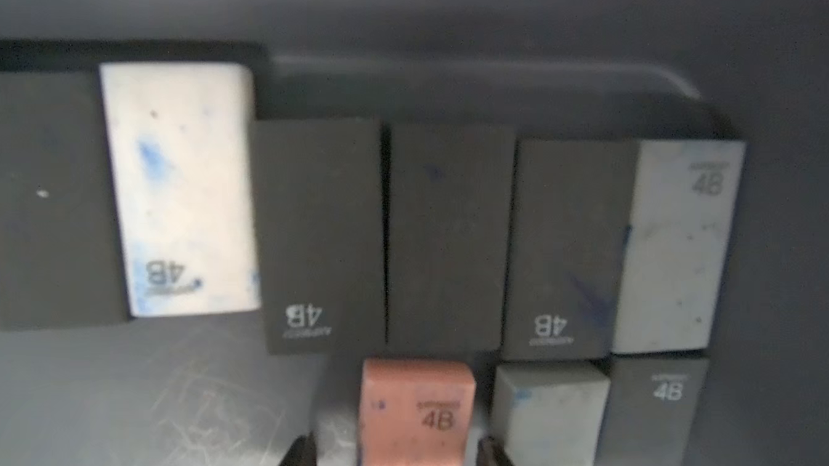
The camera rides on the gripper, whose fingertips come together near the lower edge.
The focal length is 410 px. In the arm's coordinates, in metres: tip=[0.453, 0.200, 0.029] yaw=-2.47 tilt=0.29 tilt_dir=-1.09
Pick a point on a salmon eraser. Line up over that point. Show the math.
Salmon eraser: at (419, 395)
Going straight down, the gripper lands at: (409, 455)
Error right in the image ~ 0.002 m
Error up in the image ~ 0.016 m
Image right, in the arm's axes = (cos(yaw), sin(yaw)) = (cos(-2.47), sin(-2.47)) = (-0.783, -0.622)
Image up, in the arm's axes = (-sin(yaw), cos(yaw)) = (0.622, -0.783)
Move = error right * image right + error up * image up = 0.002 * (-0.783, -0.622) + 0.016 * (0.622, -0.783) = (0.008, -0.014) m
New position = tip + move = (0.453, 0.200) + (0.008, -0.014) = (0.461, 0.186) m
Length of the move = sqrt(0.008**2 + (-0.014)**2) = 0.016 m
Lined up to begin with (within 0.02 m)? 0.016 < 0.02, so yes
